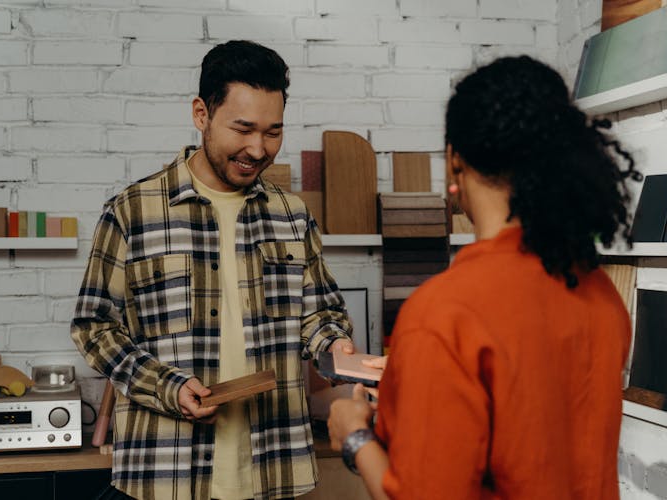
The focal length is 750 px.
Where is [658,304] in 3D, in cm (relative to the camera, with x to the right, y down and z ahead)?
(88, 15, 203)

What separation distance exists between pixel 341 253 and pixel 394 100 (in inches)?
22.5

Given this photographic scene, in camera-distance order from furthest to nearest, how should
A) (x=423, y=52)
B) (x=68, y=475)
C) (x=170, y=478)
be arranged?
(x=423, y=52), (x=68, y=475), (x=170, y=478)

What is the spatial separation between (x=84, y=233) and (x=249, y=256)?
969 millimetres

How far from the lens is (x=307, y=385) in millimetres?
2402

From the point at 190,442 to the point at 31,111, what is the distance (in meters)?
1.40

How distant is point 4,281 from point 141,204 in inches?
39.7

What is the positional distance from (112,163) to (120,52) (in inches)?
14.6

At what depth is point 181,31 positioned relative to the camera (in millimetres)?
2536

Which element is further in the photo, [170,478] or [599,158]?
[170,478]

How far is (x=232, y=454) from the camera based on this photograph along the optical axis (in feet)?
5.50

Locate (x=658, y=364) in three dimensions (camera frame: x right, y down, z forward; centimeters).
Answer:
(86, 30, 198)

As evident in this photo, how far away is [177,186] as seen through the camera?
1749 mm

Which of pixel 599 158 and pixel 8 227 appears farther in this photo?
pixel 8 227

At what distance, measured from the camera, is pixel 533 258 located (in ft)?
2.94

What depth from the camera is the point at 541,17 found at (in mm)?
2707

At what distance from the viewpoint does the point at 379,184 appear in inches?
104

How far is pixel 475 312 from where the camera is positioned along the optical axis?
2.78 feet

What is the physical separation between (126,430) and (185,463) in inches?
6.4

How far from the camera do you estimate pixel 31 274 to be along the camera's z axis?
249 cm

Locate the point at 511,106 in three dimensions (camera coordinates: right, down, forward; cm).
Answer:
(21, -17, 88)

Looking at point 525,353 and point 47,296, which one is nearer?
point 525,353

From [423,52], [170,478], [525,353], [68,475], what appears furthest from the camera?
[423,52]
